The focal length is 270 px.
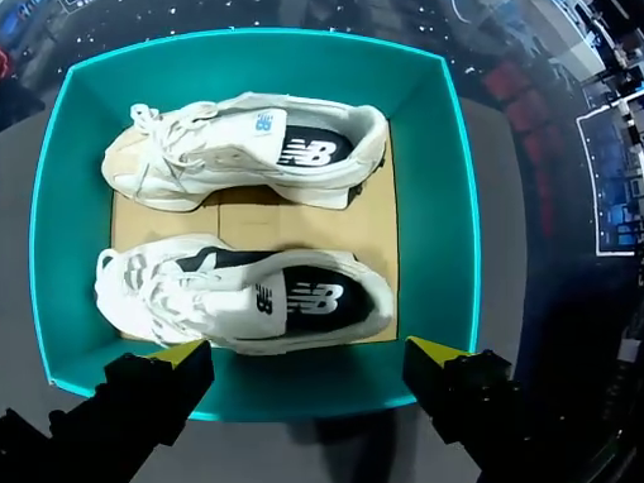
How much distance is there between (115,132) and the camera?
0.24 meters

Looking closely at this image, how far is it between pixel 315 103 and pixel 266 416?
251 mm

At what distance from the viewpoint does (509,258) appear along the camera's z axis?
1.210ft

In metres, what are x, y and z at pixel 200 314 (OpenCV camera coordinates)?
(-0.092, 0.055, 0.184)

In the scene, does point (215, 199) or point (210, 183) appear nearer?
point (210, 183)

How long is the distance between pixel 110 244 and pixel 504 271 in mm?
566

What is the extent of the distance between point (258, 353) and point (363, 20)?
1.653 ft

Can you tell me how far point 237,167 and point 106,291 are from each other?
178mm

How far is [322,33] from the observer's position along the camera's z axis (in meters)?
0.17

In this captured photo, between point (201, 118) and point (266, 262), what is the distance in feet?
0.43

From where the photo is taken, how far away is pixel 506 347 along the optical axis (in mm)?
361

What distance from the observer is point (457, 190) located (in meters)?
0.20

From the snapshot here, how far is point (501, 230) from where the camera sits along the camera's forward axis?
368 millimetres

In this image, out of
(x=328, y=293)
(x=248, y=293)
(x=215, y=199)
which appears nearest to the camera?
(x=248, y=293)

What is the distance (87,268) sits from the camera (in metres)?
0.20

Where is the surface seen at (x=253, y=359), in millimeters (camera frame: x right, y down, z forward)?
(-66, 116, 239)

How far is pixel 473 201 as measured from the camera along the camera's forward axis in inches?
7.45

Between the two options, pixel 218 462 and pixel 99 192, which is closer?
pixel 99 192

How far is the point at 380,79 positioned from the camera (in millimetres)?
235

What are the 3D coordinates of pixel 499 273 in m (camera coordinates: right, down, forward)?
(0.285, 0.050, 0.361)

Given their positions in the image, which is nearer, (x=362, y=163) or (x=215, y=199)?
(x=362, y=163)

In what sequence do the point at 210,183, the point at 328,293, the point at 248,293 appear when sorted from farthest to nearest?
1. the point at 328,293
2. the point at 210,183
3. the point at 248,293

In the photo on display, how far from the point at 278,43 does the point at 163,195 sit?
0.18 m
